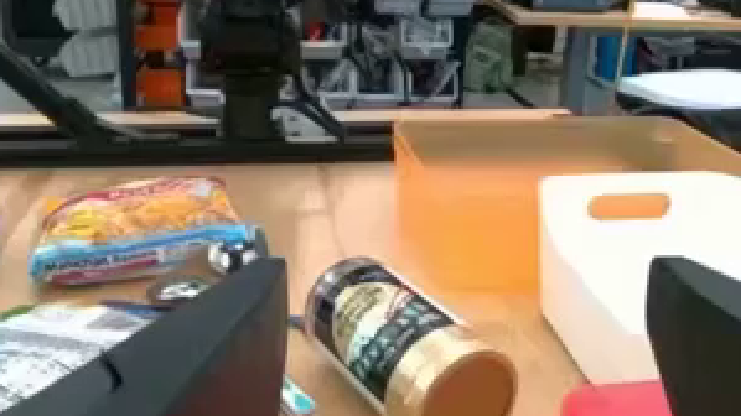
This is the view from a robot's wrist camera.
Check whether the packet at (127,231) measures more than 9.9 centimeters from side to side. no
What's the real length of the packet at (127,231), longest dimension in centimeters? 12.1 centimeters.
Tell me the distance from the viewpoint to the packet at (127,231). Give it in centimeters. It's 51.1 centimeters away.
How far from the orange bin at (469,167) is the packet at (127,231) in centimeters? They're about 29.6 centimeters apart.
